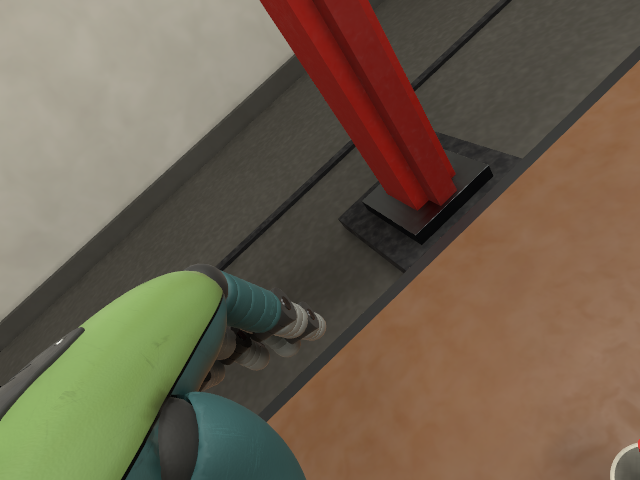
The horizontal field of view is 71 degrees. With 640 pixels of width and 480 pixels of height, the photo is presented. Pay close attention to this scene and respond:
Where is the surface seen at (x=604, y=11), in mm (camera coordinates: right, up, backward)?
(1509, 1212, -2376)

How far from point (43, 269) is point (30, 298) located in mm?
278

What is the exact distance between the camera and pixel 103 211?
13.110ft

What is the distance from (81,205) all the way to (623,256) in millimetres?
4129

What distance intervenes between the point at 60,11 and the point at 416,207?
3.103 meters

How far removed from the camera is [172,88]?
12.614 ft

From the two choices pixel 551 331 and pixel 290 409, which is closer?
pixel 551 331

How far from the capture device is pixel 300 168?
311.8 centimetres

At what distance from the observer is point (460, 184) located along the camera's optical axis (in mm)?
1929

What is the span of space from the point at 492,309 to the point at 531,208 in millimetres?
200

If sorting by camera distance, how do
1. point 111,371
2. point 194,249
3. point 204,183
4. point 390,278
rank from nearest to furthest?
point 111,371 → point 390,278 → point 194,249 → point 204,183

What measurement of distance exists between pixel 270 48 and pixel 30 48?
74.07 inches

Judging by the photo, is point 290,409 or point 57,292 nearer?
point 290,409

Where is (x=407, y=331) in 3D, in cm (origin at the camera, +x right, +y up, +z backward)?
(14.4, -15.0, -73.6)

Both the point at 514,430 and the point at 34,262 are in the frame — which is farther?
the point at 34,262

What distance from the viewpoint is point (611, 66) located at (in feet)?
6.869

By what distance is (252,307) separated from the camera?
0.515 feet

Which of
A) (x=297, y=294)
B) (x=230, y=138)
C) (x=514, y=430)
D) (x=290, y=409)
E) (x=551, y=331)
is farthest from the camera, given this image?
(x=230, y=138)

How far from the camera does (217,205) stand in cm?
347.2

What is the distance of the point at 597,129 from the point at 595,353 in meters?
0.426

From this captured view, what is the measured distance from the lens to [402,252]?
6.441ft

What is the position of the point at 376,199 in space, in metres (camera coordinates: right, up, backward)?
(0.275, 0.197, -2.183)

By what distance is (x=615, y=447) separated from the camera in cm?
49.3
